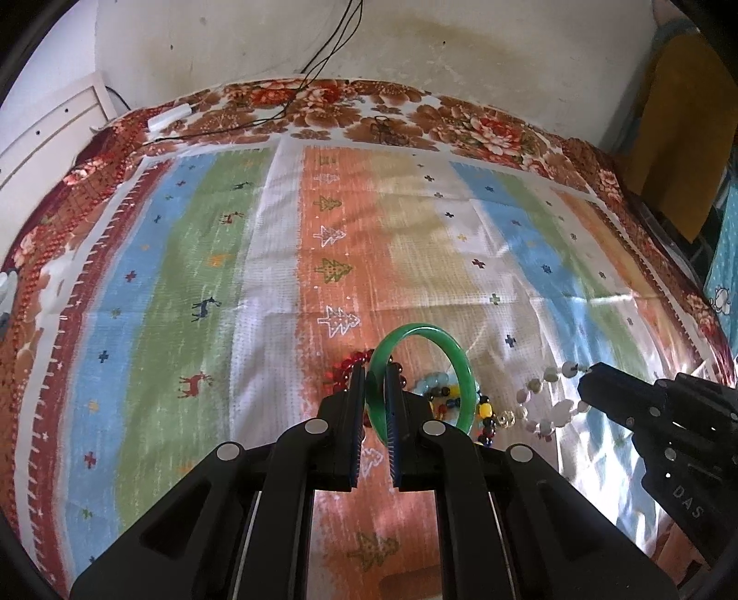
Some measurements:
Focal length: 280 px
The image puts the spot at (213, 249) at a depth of 31.0 centimetres.
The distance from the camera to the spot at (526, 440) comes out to 22.8 centimetres.
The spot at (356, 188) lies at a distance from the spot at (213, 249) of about 24.1 centimetres.
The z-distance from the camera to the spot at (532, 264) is 39.1 centimetres.
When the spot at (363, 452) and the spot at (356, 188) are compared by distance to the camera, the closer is the spot at (363, 452).
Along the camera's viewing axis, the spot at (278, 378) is 23.4 centimetres out.
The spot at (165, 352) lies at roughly 22.1 centimetres from the camera.
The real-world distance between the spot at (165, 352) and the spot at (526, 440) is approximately 36.6 centimetres.
